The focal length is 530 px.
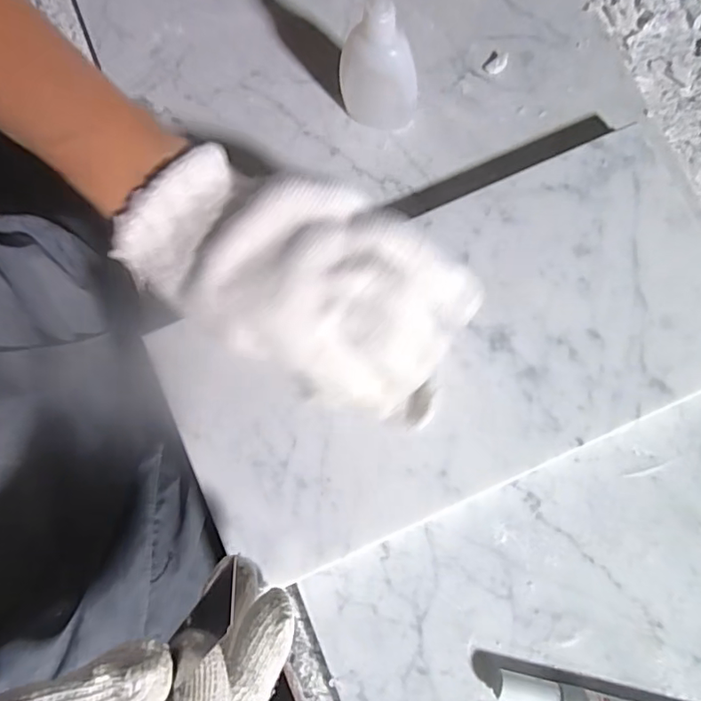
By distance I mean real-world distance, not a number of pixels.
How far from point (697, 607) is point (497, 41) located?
0.35m

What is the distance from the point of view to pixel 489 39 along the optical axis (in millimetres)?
341

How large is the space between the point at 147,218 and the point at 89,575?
0.23 meters

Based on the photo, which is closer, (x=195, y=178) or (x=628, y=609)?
(x=195, y=178)

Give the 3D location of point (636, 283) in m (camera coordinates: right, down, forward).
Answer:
(0.157, -0.036, 0.285)

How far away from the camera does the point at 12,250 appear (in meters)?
0.38

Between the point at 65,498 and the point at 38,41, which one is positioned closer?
the point at 38,41

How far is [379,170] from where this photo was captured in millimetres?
326

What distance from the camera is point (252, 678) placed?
0.20 metres

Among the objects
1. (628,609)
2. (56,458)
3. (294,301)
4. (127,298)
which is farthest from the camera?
(127,298)

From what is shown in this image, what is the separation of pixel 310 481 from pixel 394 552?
0.06m

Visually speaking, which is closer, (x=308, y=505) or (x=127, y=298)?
(x=308, y=505)

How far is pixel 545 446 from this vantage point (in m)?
0.27

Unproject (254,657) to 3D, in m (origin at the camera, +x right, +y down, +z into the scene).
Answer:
(-0.037, 0.119, 0.200)

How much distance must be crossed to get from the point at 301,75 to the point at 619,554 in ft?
1.11

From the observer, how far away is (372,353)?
234 mm

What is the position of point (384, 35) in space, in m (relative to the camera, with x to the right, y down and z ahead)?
(0.017, -0.152, 0.264)

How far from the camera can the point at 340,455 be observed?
27.3 centimetres

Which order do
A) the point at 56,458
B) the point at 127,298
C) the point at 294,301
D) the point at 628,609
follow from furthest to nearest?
the point at 127,298 → the point at 56,458 → the point at 628,609 → the point at 294,301

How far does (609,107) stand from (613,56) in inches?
1.60

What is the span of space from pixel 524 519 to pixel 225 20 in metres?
0.36

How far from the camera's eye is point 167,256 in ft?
0.76

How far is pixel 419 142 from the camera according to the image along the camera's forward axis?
0.33 m
